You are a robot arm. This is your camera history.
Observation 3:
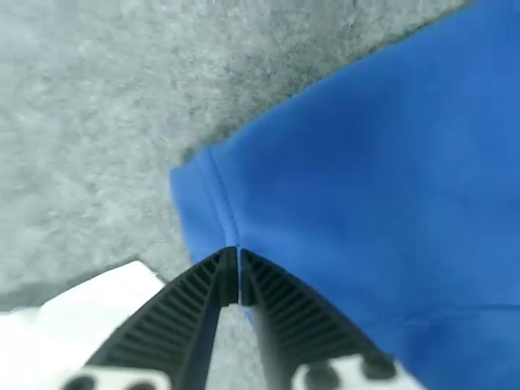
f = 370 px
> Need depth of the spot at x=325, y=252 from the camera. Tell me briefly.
The camera is 17.6 centimetres from the spot at x=325, y=252.
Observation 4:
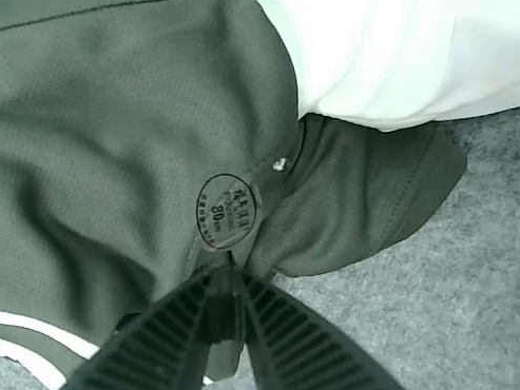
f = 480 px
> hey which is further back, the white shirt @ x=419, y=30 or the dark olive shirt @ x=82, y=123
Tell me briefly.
Farther: the white shirt
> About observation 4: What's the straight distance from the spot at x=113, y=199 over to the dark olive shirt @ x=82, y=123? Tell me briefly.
My estimate is 2.6 centimetres.
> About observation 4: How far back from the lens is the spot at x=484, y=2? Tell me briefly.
Somewhere near 17.2 centimetres.
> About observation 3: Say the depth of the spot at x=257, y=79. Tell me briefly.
Estimated at 19.4 centimetres.
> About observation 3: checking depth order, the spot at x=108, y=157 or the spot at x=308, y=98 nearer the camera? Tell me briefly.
The spot at x=308, y=98 sits closer.
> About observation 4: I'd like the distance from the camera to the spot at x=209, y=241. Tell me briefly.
It's about 16.8 centimetres away.
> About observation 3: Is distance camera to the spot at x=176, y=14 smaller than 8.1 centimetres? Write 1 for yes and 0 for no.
0
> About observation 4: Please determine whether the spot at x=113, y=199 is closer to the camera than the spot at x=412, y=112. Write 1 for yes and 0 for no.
1
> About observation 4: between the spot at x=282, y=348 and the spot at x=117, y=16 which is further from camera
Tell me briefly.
It would be the spot at x=117, y=16.
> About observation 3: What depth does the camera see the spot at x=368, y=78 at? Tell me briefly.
Somewhere near 17.4 centimetres.
